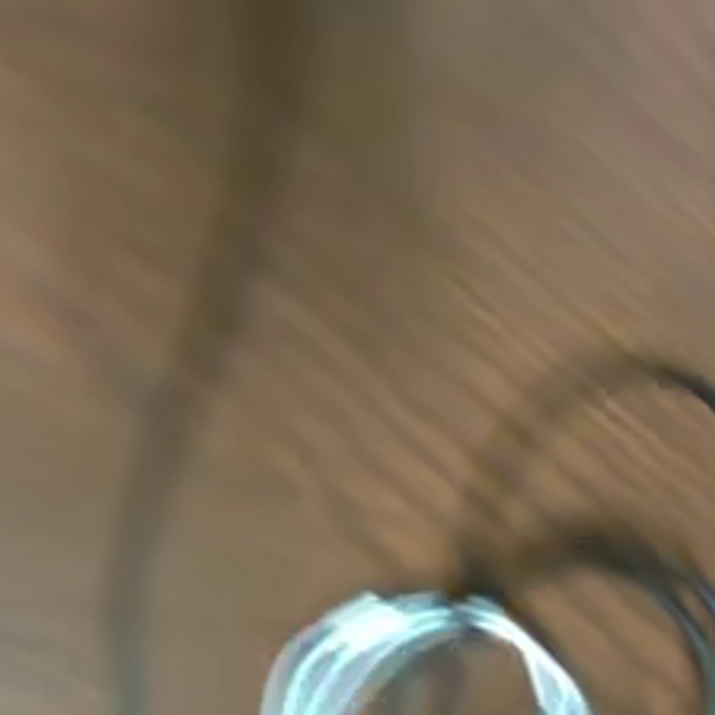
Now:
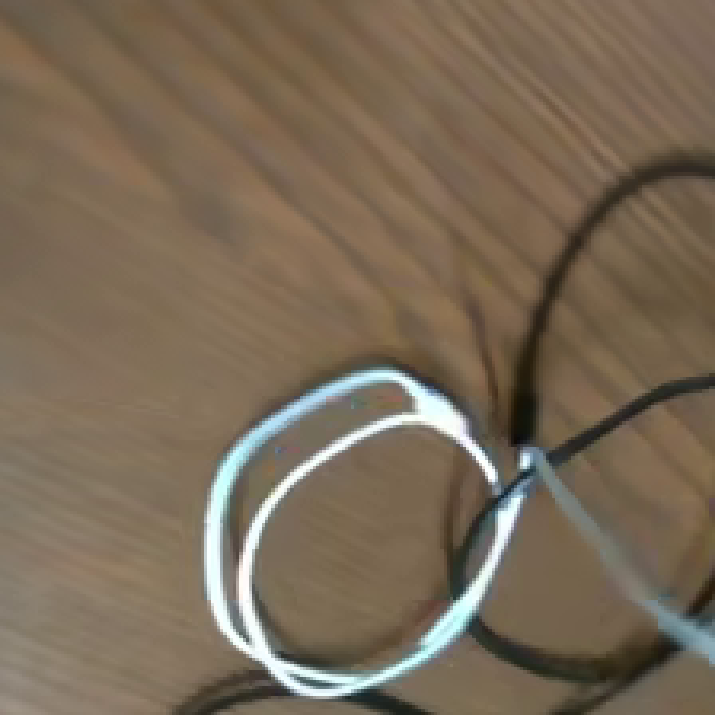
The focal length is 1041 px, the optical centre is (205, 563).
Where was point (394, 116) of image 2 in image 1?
[322, 305]
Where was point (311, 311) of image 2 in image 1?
[236, 484]
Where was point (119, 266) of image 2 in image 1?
[37, 429]
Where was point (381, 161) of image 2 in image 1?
[309, 346]
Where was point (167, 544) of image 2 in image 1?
[78, 710]
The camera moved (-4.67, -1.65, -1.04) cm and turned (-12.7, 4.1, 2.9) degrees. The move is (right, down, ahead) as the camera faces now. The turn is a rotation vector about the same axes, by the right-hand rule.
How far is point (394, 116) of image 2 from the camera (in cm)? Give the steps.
Same point in image 1: (322, 305)
Lens distortion: small
With the camera's turn undone = (322, 305) rotated by (12.7, -4.1, -2.9) degrees = (233, 39)
Shift in x = 233 − 394 = -161 px
Pixels from centre = 233 − 205 = 28 px
Depth = (focal length × move right − pixels from centre × move ahead) ÷ shift = (1041 × (-4.67) − 28 × (-1.04)) ÷ (-161) = (-4861.47 − (-29.12)) ÷ (-161) = -4832.35 ÷ (-161) = 30.0 cm
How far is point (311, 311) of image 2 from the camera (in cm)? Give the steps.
Same point in image 1: (236, 484)
Lens distortion: small
With the camera's turn undone = (236, 484) rotated by (12.7, -4.1, -2.9) degrees = (151, 244)
Shift in x = 151 − 311 = -160 px
Pixels from centre = 151 − 205 = -54 px
Depth = (focal length × move right − pixels from centre × move ahead) ÷ shift = (1041 × (-4.67) − (-54) × (-1.04)) ÷ (-160) = (-4861.47 − 56.16) ÷ (-160) = -4917.63 ÷ (-160) = 30.7 cm
